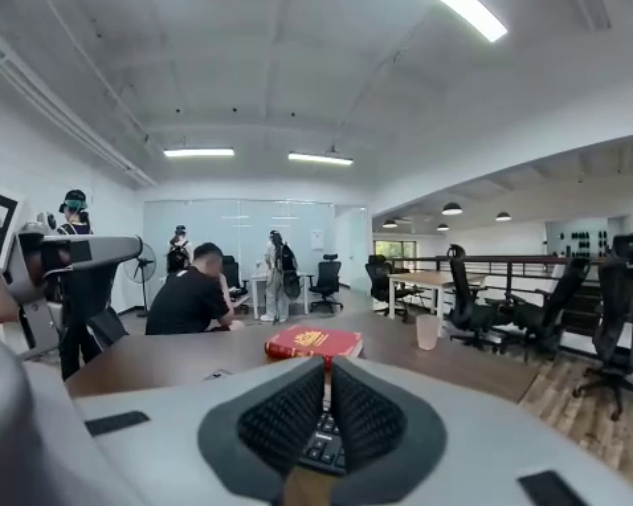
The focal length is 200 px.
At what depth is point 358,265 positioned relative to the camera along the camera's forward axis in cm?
555.5

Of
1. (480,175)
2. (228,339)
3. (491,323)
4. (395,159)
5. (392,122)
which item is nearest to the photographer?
(228,339)

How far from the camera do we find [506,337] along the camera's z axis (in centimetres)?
164.4

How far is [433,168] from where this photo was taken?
2995 mm

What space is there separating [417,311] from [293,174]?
4024 mm

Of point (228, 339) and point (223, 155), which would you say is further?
point (223, 155)

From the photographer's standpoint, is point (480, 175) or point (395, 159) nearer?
point (480, 175)

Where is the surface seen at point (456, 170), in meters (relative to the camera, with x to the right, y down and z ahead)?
(2.122, -1.294, 2.561)

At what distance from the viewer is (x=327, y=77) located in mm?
2516

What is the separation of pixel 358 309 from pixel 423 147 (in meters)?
3.349

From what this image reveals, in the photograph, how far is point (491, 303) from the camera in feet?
4.781

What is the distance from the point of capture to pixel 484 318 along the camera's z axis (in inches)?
58.84

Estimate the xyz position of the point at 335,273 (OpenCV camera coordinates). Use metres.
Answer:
(0.391, 0.420, 4.050)

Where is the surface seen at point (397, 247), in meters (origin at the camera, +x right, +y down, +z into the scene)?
(2.537, -0.196, 5.955)

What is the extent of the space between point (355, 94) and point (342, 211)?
3.333 m

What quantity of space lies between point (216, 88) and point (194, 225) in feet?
9.129

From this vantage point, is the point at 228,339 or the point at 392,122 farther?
the point at 392,122

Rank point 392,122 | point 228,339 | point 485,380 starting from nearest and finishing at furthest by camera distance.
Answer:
point 485,380
point 228,339
point 392,122

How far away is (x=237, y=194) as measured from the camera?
4353 mm

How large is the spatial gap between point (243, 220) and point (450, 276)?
4.110 meters

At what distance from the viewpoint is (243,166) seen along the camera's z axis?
172.83 inches

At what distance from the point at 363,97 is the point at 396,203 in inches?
86.22

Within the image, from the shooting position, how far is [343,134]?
376.0 cm
